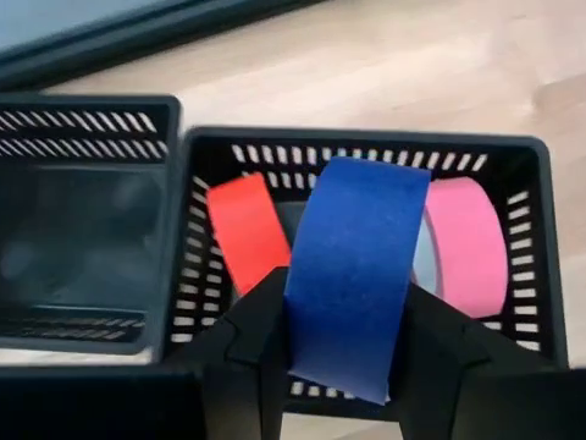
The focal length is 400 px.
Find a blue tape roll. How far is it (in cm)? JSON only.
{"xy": [357, 234], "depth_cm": 8.1}
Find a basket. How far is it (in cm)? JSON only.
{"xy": [48, 196], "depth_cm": 22.7}
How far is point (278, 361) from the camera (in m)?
0.079
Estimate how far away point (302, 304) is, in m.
0.082
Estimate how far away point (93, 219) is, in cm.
22.2
